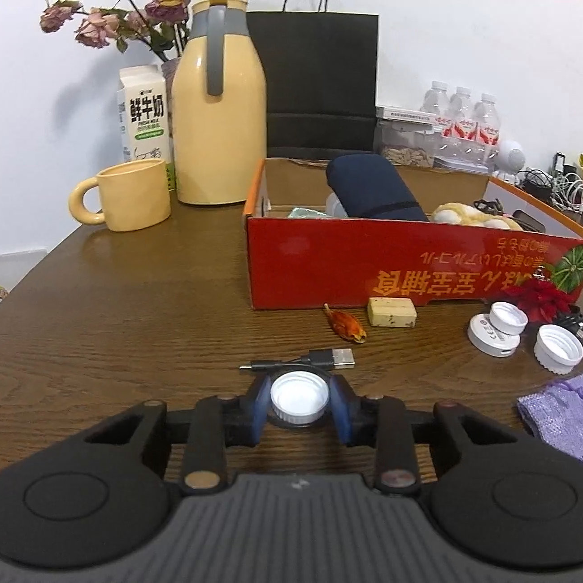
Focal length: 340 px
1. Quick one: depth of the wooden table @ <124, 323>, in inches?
Roughly 9 in.
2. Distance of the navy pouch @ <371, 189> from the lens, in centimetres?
26 cm from the camera.
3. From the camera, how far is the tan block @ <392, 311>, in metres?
The depth is 0.22 m.
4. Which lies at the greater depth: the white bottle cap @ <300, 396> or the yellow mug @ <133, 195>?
The yellow mug is the farther one.
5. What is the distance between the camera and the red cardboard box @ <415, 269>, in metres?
Somewhere near 0.22 m.
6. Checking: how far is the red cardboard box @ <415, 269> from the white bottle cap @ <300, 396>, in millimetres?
The distance is about 124 mm.
